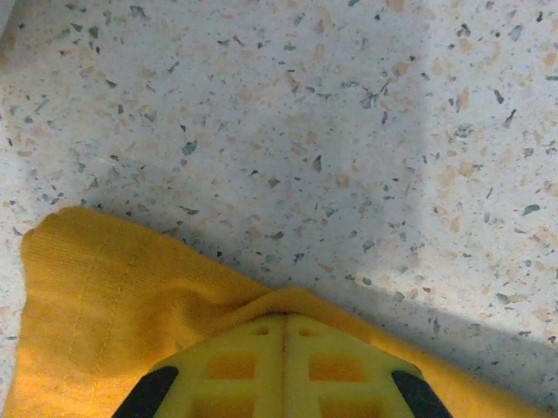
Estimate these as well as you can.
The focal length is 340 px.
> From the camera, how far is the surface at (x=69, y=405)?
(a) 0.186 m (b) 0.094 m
(b) 0.094 m
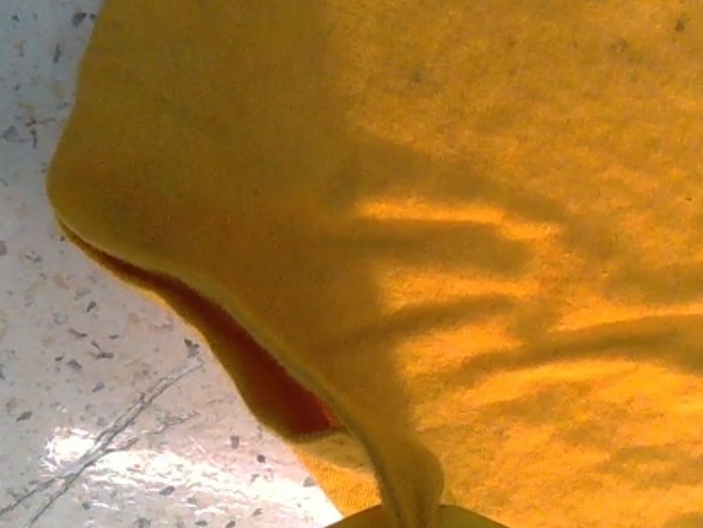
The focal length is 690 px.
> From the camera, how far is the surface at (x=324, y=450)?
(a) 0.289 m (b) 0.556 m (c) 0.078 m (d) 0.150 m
(d) 0.150 m
